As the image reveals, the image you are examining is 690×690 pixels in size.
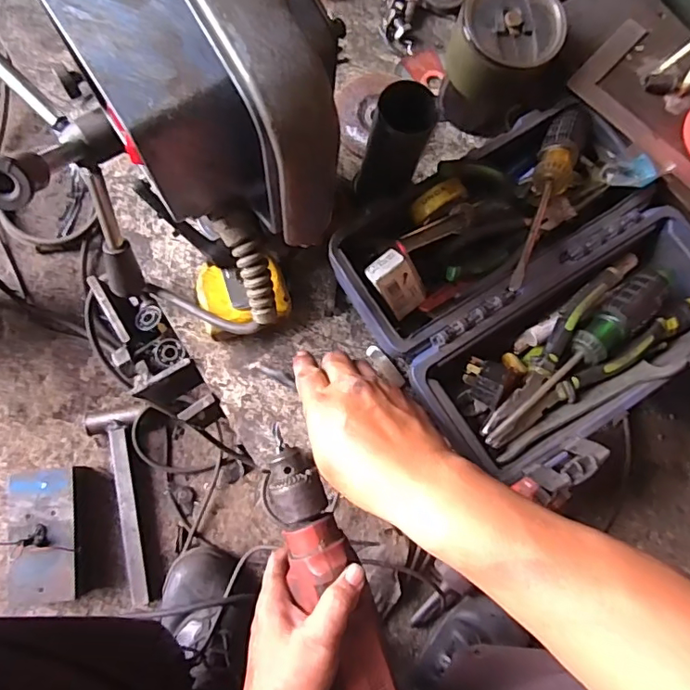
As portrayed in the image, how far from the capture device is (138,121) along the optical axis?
0.224 m

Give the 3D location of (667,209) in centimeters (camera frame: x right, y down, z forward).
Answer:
(27.2, -11.5, 44.0)

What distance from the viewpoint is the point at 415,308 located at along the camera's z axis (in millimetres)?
440

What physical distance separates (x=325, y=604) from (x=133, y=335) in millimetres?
278

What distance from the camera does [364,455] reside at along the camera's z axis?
335mm

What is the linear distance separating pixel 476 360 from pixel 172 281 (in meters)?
0.278

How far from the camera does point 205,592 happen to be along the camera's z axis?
25.62 inches

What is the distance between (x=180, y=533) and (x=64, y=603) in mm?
164

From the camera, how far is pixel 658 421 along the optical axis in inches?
30.40

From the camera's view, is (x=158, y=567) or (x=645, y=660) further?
(x=158, y=567)

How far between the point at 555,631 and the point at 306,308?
12.24 inches

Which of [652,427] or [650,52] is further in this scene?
[652,427]

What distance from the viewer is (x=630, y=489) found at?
73.8cm

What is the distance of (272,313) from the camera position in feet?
1.206

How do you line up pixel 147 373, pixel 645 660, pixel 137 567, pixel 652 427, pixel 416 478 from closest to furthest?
pixel 645 660 < pixel 416 478 < pixel 147 373 < pixel 137 567 < pixel 652 427

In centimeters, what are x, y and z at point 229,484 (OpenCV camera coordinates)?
(-16.3, 19.7, 73.5)

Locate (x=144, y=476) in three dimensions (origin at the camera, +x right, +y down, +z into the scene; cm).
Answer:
(-27.8, 18.2, 72.2)

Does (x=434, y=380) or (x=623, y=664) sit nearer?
(x=623, y=664)

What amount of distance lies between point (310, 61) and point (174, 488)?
65.5 centimetres

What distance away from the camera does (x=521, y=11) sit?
428mm

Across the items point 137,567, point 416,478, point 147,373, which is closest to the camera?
point 416,478

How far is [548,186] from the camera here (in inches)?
16.28

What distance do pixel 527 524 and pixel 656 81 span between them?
399 millimetres
